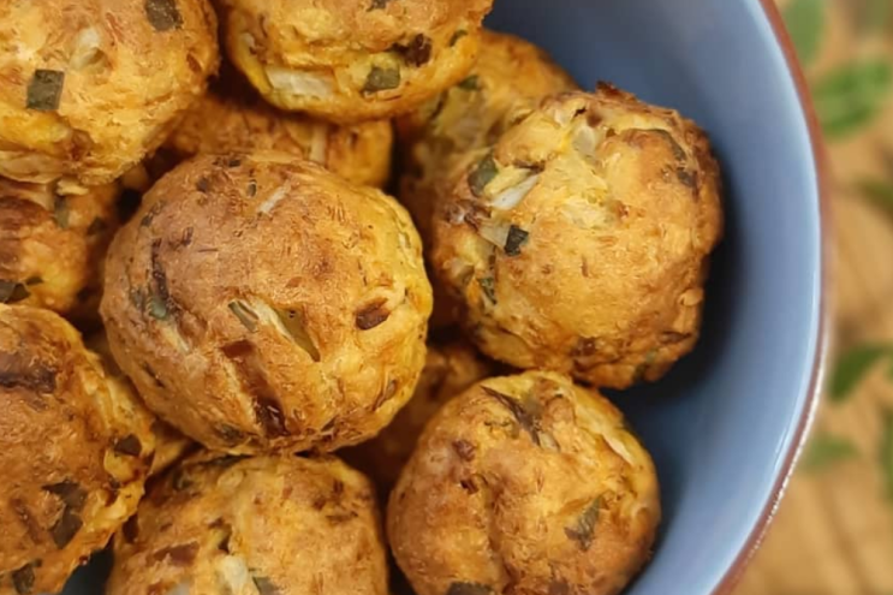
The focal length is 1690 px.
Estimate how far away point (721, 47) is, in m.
0.229
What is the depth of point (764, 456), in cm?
21.7
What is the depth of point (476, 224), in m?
0.230
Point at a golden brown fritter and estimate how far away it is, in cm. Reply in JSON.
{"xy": [267, 304], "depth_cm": 21.2}
